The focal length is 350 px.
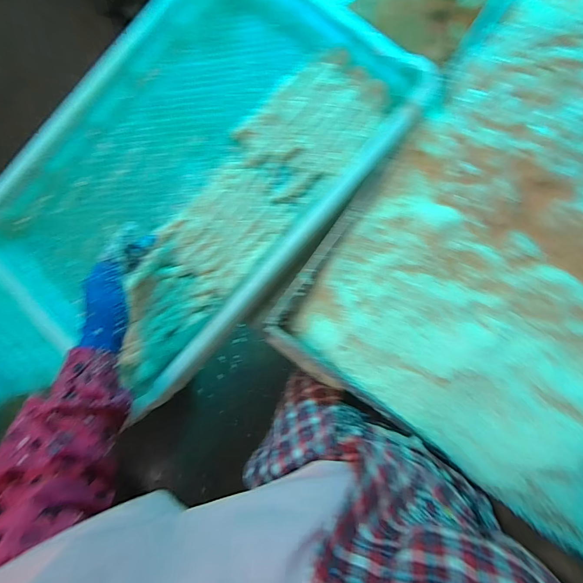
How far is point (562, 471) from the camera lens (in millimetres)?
402

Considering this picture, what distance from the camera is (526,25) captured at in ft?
1.279

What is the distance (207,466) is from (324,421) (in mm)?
1137

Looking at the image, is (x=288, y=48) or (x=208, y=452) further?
(x=208, y=452)

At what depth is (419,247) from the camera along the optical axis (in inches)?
17.71

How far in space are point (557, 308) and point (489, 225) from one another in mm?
128

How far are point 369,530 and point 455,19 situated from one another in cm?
61.0

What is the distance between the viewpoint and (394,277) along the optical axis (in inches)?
18.14

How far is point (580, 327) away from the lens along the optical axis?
40.7cm

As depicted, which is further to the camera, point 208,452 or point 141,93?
point 208,452

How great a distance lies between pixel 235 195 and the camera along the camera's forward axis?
48.2 centimetres

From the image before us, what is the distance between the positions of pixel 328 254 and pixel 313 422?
0.706ft

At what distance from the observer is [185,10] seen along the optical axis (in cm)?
48.0

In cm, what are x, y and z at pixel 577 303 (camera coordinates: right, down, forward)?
(34.5, 1.3, 40.3)

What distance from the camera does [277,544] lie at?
23.0 cm

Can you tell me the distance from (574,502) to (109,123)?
776 mm

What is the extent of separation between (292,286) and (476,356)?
9.81 inches

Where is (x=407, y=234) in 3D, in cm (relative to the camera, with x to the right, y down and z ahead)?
(15.6, -7.8, 45.1)

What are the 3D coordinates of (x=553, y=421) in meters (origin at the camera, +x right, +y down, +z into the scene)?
(0.310, 0.150, 0.411)

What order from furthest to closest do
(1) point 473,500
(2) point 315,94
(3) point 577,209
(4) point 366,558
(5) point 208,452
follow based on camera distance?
(5) point 208,452 → (2) point 315,94 → (1) point 473,500 → (3) point 577,209 → (4) point 366,558

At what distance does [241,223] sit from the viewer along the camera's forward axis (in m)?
0.479

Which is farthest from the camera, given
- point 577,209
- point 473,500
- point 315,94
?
point 315,94
